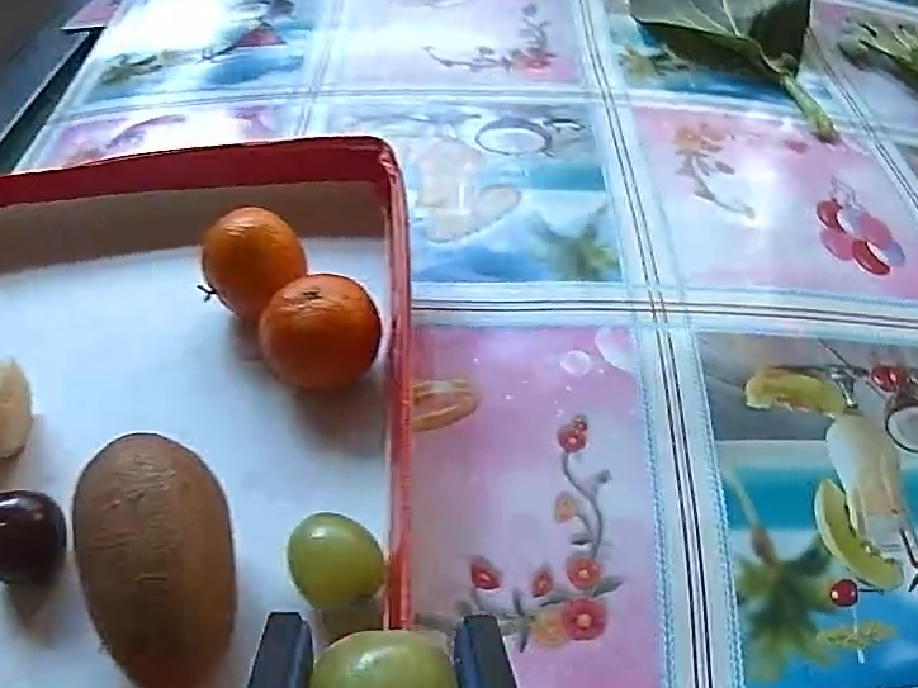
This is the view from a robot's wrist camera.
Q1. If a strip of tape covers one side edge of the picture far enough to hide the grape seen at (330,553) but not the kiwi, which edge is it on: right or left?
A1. Right

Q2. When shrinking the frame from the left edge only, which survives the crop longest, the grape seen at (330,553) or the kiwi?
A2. The grape

